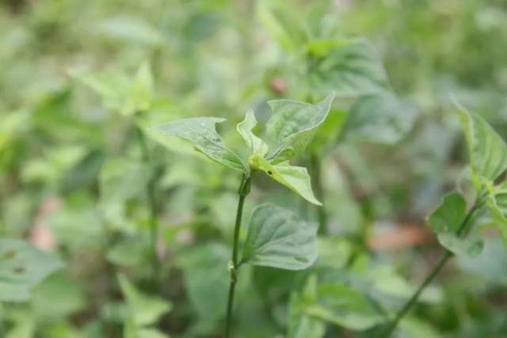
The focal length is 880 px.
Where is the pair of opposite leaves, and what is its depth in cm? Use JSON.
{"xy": [261, 156], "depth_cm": 52.0}
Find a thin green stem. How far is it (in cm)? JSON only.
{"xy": [150, 203], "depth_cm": 78.1}
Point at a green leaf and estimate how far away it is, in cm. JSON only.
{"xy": [204, 138], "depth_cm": 53.4}
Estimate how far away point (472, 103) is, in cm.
98.6
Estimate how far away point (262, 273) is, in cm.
71.8
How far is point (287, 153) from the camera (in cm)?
53.3
